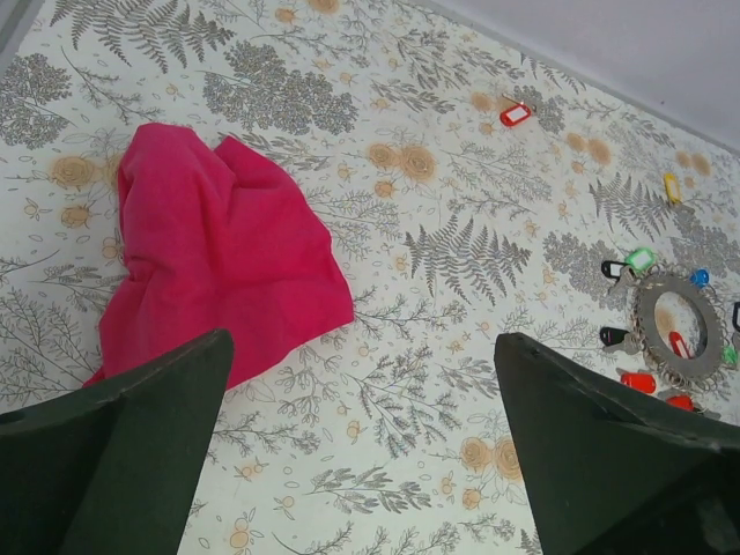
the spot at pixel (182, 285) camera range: 29.0 cm
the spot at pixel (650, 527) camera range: 7.0 cm
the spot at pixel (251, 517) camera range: 33.4 cm
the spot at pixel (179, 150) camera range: 32.3 cm
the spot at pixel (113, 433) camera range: 8.1 cm
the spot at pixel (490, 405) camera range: 43.4 cm
